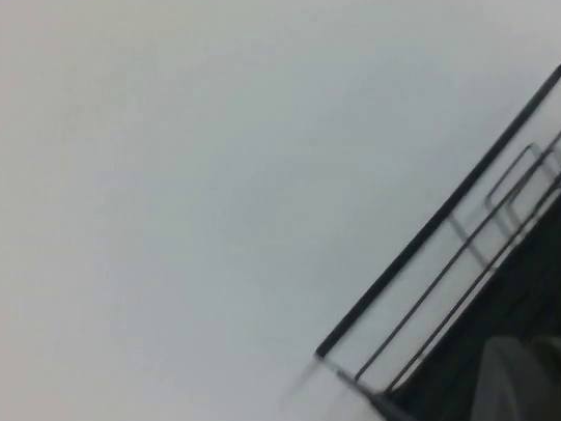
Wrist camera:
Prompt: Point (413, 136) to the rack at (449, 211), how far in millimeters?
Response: 80 mm

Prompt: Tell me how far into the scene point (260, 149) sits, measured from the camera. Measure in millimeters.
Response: 537 mm

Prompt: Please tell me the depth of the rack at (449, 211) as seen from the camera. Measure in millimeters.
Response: 605 mm

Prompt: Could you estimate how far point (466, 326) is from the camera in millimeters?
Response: 634 mm

